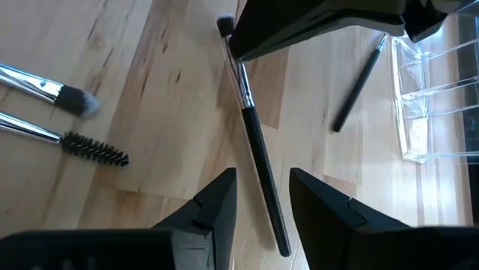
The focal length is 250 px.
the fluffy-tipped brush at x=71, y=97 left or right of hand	left
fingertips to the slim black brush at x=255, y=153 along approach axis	2.4 centimetres
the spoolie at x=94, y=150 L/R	left
